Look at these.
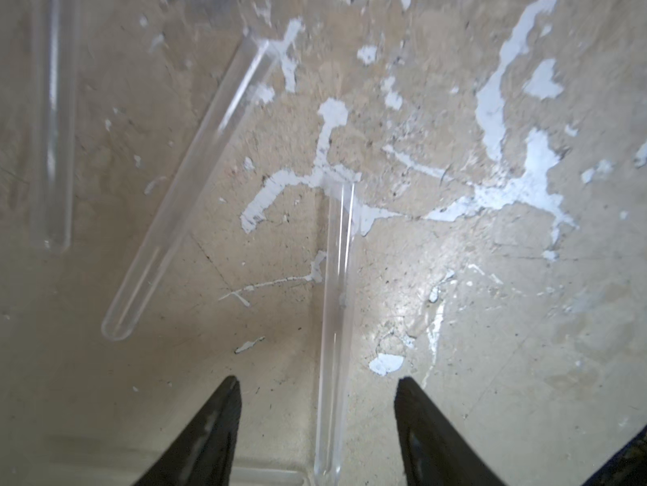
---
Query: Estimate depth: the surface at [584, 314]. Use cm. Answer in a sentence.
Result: From where the picture was taken, the surface at [584, 314] is about 13.6 centimetres away.
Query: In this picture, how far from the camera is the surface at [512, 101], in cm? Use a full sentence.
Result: The distance from the camera to the surface at [512, 101] comes out to 12.1 centimetres.
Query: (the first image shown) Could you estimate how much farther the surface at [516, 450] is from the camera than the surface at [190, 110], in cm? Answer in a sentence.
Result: The front-to-back separation from the surface at [190, 110] back to the surface at [516, 450] is 2.5 centimetres.
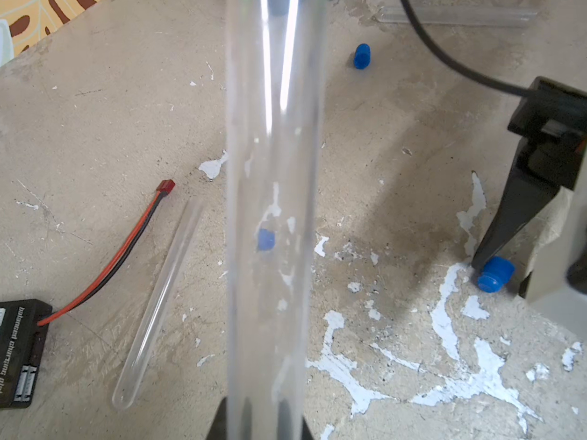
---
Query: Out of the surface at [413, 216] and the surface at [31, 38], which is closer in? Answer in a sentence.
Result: Out of the surface at [413, 216] and the surface at [31, 38], closest to the camera is the surface at [413, 216].
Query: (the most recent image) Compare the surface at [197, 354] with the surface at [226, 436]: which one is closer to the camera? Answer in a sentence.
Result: Out of the surface at [197, 354] and the surface at [226, 436], closest to the camera is the surface at [226, 436].
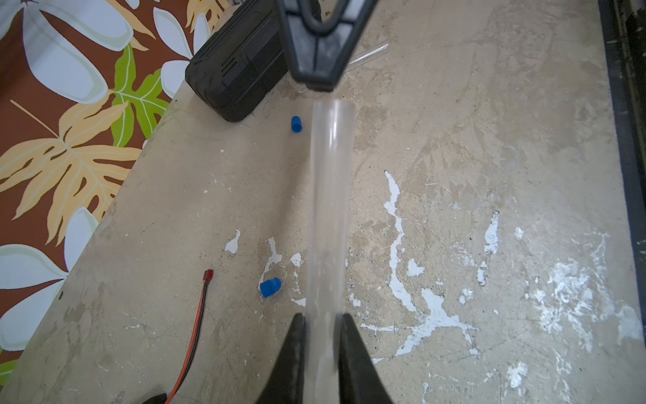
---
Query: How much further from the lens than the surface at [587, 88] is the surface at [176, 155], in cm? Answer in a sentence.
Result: Taking the surface at [587, 88] as the reference, the surface at [176, 155] is farther away by 19.4 centimetres.
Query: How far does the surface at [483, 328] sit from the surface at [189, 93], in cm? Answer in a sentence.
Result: The 3D distance between the surface at [189, 93] and the surface at [483, 328] comes to 61.7 centimetres.
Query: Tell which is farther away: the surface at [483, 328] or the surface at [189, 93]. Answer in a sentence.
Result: Of the surface at [483, 328] and the surface at [189, 93], the more remote from the camera is the surface at [189, 93].
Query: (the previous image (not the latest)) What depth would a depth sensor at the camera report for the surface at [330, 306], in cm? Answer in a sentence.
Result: The z-distance from the camera to the surface at [330, 306] is 22.3 centimetres.
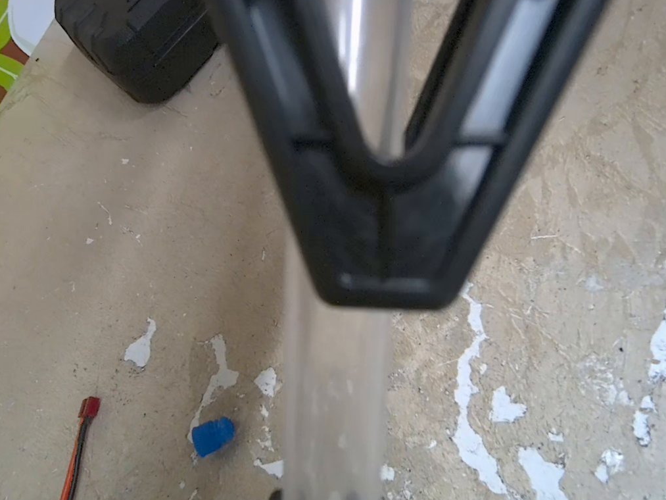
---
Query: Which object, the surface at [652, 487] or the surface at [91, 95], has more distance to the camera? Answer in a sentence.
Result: Of the pair the surface at [652, 487] and the surface at [91, 95], the one farther out is the surface at [91, 95].
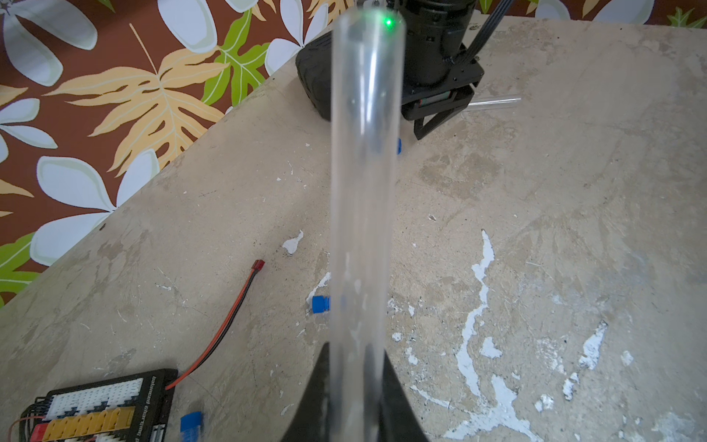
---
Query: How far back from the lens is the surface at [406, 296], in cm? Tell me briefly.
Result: The depth of the surface at [406, 296] is 24.6 centimetres.
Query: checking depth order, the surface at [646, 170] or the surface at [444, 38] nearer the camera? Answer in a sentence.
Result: Between the surface at [646, 170] and the surface at [444, 38], the one more in the foreground is the surface at [444, 38].
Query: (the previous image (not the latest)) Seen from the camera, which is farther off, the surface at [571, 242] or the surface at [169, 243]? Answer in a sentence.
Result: Out of the surface at [571, 242] and the surface at [169, 243], the one further from the camera is the surface at [169, 243].
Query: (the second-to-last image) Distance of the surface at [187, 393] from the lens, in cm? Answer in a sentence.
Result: The photo places the surface at [187, 393] at a depth of 26.7 centimetres.
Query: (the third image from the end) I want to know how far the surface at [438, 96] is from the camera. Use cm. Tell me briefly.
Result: The scene depth at the surface at [438, 96] is 28.6 centimetres.
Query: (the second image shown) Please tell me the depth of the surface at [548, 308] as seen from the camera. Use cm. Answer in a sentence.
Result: Looking through the camera, the surface at [548, 308] is about 11.5 centimetres away.
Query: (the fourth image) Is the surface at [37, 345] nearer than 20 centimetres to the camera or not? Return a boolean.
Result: false
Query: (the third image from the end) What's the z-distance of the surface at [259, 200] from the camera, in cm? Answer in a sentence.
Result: From where the picture was taken, the surface at [259, 200] is about 31.8 centimetres away.
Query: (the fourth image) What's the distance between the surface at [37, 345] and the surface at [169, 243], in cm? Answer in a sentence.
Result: As the crow flies, the surface at [37, 345] to the surface at [169, 243] is 12.2 centimetres.
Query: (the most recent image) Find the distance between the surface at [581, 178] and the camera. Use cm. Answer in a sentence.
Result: Along the camera's viewing axis, the surface at [581, 178] is 26.9 centimetres out.
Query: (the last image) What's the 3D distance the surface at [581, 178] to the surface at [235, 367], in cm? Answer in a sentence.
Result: The segment joining the surface at [581, 178] and the surface at [235, 367] has a length of 40.7 centimetres.
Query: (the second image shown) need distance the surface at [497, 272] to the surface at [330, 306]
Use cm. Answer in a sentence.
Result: The straight-line distance between the surface at [497, 272] and the surface at [330, 306] is 10.9 centimetres.
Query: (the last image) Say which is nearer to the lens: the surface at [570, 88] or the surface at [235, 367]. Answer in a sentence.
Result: From the camera's viewpoint, the closer of the surface at [570, 88] and the surface at [235, 367] is the surface at [235, 367].
